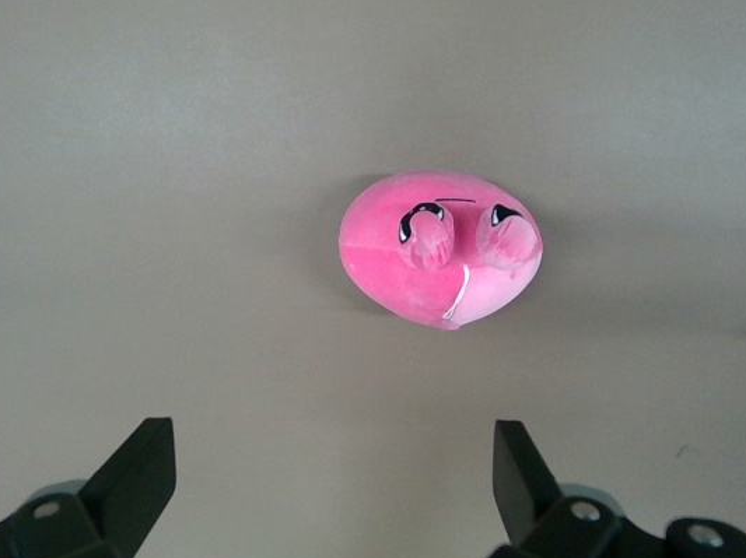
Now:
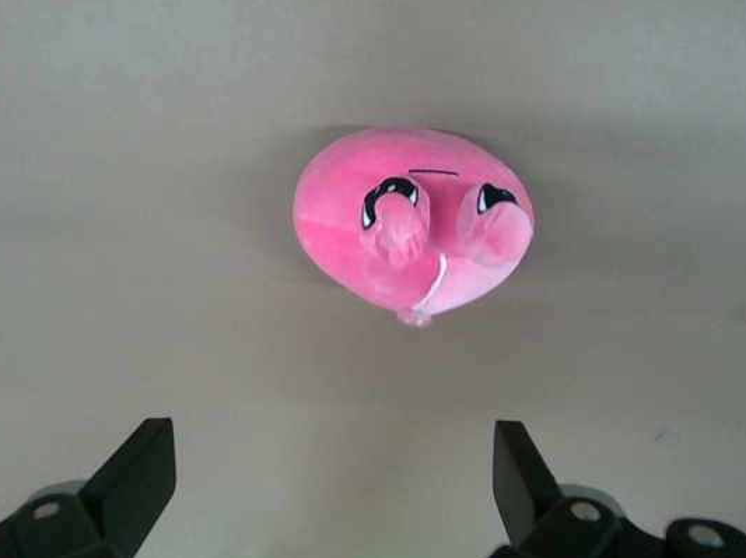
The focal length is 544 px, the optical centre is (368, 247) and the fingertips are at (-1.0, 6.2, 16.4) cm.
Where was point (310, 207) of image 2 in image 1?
[354, 236]
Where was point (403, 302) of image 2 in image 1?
[435, 313]
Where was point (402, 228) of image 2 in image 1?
[432, 236]
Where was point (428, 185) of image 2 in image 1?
[451, 208]
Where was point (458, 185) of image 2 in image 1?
[475, 209]
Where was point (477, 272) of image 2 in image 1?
[496, 279]
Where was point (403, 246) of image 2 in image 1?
[434, 251]
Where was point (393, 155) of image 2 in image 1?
[422, 189]
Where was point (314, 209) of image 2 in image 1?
[357, 236]
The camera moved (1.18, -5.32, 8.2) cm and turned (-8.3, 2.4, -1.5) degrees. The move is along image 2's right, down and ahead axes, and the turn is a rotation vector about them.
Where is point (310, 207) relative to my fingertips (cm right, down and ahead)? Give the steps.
Match in image 1: (354, 236)
Lens distortion: small
Corrected for the turn = (354, 236) rotated by (8.3, -2.4, 1.5) degrees = (332, 156)
Shift in y = 156 - 207 = -51 px
Pixels from centre = 156 - 247 = -91 px
Depth = (focal length · move down - pixels from centre · move ahead) / shift = (544 · (-5.32) - (-91) · 8.2) / (-51) = (-2894.08 - (-746.2)) / (-51) = -2147.88 / (-51) = 42.1 cm
Right of the camera = (x - centre x) · depth / focal length = (310 - 368) · 42.1 / 544 = -4.5 cm
Down from the camera = (y - centre y) · depth / focal length = (207 - 247) · 42.1 / 544 = -3.1 cm
Offset = (right, down, depth) - fingertips = (-4.5, -3.1, 42.1) - (-1.0, 6.2, 16.4) = (-3.5, -9.3, 25.7) cm
Between the fingers? no
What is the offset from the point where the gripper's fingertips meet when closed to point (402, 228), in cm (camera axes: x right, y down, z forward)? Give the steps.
Match in image 1: (432, 236)
Lens distortion: small
Corrected for the turn = (432, 236) rotated by (8.3, -2.4, 1.5) degrees = (411, 158)
Shift in y = 158 - 228 = -70 px
Pixels from centre = 158 - 247 = -89 px
Depth = (focal length · move down - pixels from centre · move ahead) / shift = (544 · (-5.32) - (-89) · 8.2) / (-70) = (-2894.08 - (-729.8)) / (-70) = -2164.28 / (-70) = 30.9 cm
Right of the camera = (x - centre x) · depth / focal length = (402 - 368) · 30.9 / 544 = 1.9 cm
Down from the camera = (y - centre y) · depth / focal length = (228 - 247) · 30.9 / 544 = -1.1 cm
Offset = (right, down, depth) - fingertips = (1.9, -1.1, 30.9) - (-1.0, 6.2, 16.4) = (2.9, -7.3, 14.5) cm
Between the fingers? no
